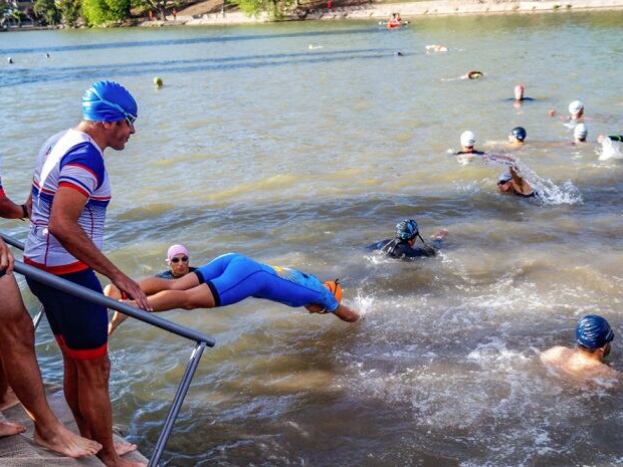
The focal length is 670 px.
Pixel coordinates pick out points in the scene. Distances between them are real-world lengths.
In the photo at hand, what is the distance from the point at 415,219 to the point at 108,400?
8008 mm

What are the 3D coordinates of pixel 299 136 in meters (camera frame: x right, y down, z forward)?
(-0.32, -2.72, 18.72)

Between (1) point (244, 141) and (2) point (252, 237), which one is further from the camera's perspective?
(1) point (244, 141)

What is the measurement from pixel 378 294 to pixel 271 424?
3084mm

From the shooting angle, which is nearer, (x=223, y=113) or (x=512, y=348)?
(x=512, y=348)

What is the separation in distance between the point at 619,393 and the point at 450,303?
2.41 meters

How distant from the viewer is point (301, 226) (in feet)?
37.3

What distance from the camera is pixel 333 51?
4289 centimetres

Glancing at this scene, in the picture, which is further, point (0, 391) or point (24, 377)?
point (0, 391)

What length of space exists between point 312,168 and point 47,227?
11462mm

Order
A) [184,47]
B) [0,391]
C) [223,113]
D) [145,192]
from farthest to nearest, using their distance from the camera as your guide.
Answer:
[184,47] → [223,113] → [145,192] → [0,391]

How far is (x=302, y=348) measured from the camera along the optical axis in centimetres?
727

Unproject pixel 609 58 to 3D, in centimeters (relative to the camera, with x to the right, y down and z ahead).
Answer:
(1319, -774, 2941)

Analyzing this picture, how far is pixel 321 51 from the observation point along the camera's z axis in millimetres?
43466

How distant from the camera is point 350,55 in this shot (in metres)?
39.7

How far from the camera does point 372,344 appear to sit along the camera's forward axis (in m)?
7.26

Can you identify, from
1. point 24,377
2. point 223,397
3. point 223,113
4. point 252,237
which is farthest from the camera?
point 223,113

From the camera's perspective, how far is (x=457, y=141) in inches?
654

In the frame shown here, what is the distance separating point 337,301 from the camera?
662cm

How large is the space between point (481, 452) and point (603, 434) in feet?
3.63

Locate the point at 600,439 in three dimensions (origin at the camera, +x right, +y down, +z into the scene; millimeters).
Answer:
(2399, 1711, 5518)

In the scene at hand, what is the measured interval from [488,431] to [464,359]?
127 cm

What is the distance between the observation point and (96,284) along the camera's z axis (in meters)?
4.11
